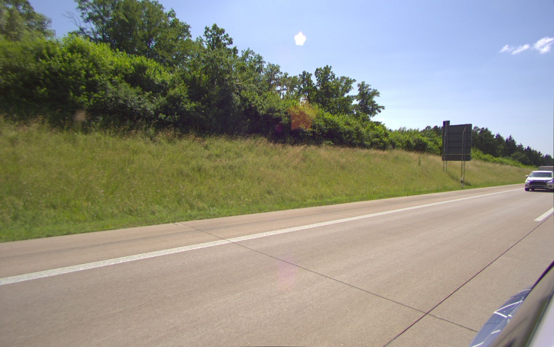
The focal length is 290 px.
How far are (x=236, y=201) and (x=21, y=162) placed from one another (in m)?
7.96

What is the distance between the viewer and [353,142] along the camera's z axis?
104ft

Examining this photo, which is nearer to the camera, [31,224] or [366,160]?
[31,224]

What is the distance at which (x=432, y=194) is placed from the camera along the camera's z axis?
18153 mm

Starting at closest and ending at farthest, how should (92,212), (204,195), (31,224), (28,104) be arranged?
(31,224) → (92,212) → (204,195) → (28,104)

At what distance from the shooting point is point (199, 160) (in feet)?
50.0

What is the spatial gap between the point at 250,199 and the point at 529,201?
13858 millimetres

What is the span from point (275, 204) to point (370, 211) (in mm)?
4150

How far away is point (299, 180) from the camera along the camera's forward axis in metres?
17.7

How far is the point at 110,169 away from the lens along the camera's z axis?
38.9 feet

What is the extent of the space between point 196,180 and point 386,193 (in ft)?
39.2

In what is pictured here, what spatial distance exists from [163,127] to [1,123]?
288 inches

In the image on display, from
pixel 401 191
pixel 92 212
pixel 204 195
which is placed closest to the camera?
pixel 92 212

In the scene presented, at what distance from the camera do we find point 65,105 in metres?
14.4

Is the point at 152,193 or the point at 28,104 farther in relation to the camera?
the point at 28,104

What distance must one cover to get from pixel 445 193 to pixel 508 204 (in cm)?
595

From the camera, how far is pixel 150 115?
17124 mm

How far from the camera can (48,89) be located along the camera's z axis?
14090 millimetres

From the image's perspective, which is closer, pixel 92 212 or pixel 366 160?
pixel 92 212

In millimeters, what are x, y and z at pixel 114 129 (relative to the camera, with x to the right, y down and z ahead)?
(-8459, -2093, 15250)

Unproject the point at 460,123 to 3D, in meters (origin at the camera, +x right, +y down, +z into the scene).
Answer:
(23.74, -5.67, 36.33)

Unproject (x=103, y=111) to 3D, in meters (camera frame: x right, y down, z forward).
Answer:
(-9.37, -3.10, 15.81)

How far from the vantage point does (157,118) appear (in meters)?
17.6
